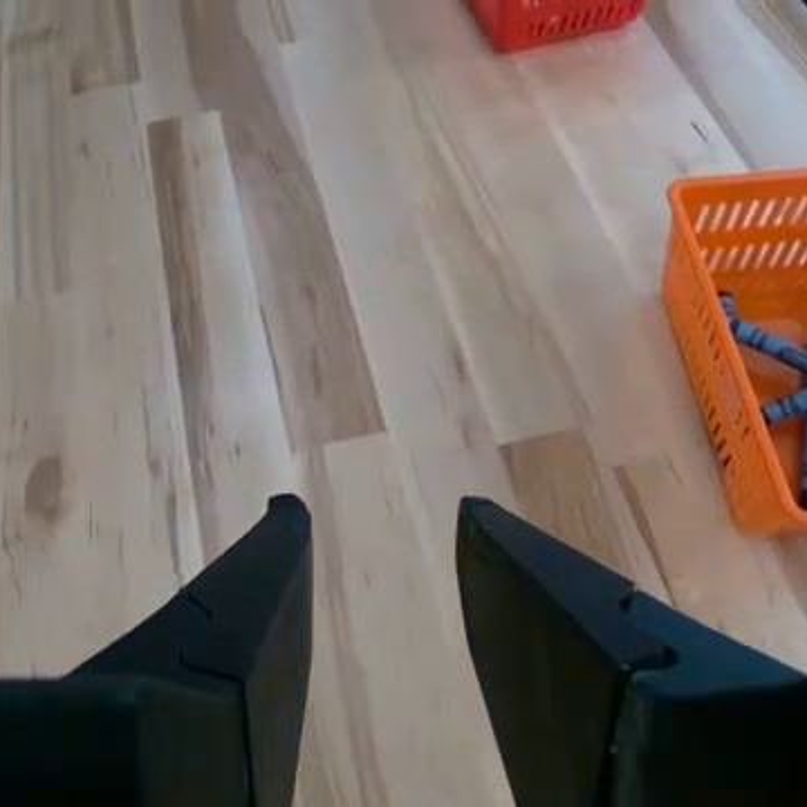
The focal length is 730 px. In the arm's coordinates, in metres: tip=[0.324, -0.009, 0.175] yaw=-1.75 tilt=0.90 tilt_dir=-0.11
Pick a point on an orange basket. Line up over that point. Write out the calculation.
Orange basket: pixel (718, 225)
Going straight down, the gripper lands at: (404, 709)
Error right in the image ≈ 0.148 m
Error up in the image ≈ 0.188 m
Image right, in the arm's axes = (cos(yaw), sin(yaw)) = (cos(-1.75), sin(-1.75)) = (-0.178, -0.984)
Image up, in the arm's axes = (-sin(yaw), cos(yaw)) = (0.984, -0.178)
Move = error right × image right + error up × image up = 0.148 × (-0.178, -0.984) + 0.188 × (0.984, -0.178) = (0.159, -0.179) m
New position = tip + move = (0.324, -0.009) + (0.159, -0.179) = (0.483, -0.188) m
Length of the move = √(0.159² + (-0.179)²) = 0.239 m
Lined up before moving (within 0.02 m)? 0.239 ≥ 0.02, so no
